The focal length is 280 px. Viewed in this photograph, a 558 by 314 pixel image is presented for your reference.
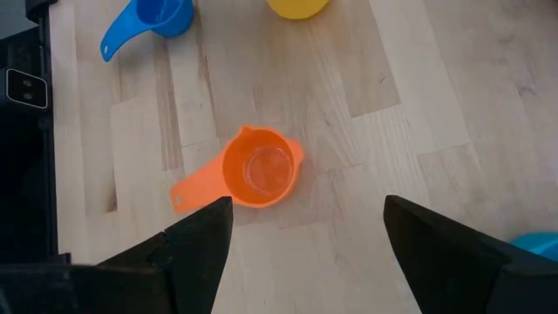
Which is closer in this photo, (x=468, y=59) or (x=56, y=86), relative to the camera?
(x=468, y=59)

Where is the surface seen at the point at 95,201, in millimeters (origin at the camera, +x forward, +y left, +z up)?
(338, 224, -52)

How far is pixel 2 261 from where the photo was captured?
0.357 meters

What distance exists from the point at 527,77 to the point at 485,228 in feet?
0.446

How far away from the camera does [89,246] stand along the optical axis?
0.331m

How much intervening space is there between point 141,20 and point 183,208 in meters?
0.220

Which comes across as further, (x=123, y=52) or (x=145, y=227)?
(x=123, y=52)

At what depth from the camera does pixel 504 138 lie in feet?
0.786

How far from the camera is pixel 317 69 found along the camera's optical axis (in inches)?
11.47

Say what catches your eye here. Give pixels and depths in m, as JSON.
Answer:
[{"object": "orange cup", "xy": [257, 170], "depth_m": 0.288}]

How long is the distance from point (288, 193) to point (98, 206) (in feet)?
0.784

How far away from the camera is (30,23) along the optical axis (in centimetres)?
42.1

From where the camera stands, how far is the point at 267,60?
1.007 ft

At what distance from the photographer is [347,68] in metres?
0.283

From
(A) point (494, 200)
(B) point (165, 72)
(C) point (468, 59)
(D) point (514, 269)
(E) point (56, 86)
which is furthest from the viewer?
(E) point (56, 86)

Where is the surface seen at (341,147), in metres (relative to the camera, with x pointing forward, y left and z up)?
(0.273, -0.059, 0.010)

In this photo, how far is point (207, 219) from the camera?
0.083 metres

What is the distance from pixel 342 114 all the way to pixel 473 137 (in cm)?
11.6
